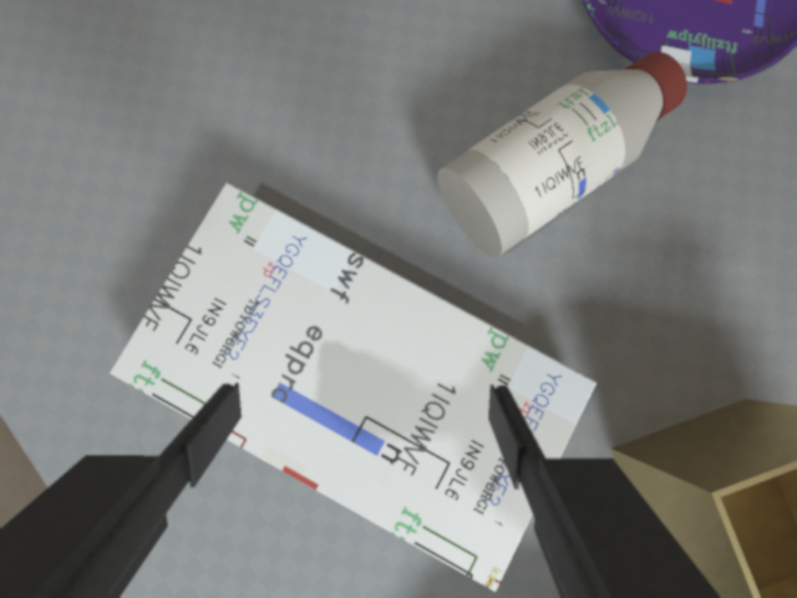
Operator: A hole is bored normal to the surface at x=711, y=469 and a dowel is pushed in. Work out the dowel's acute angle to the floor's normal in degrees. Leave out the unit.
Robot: 90
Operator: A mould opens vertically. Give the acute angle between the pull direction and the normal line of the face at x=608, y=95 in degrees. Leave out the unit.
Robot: 11
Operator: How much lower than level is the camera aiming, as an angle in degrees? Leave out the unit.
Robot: 83
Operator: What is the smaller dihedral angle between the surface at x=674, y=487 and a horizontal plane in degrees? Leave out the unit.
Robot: 90
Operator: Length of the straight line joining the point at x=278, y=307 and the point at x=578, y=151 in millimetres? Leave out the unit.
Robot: 146
